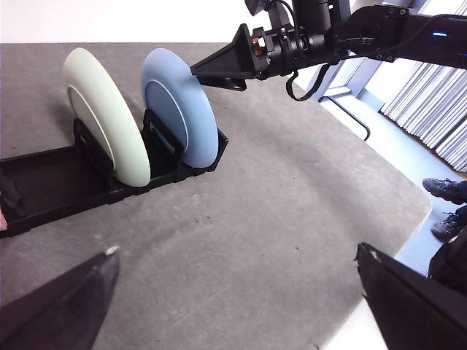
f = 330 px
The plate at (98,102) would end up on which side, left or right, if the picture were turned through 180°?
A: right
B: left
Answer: A: right
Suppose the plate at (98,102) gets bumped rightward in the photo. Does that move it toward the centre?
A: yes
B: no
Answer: A: yes
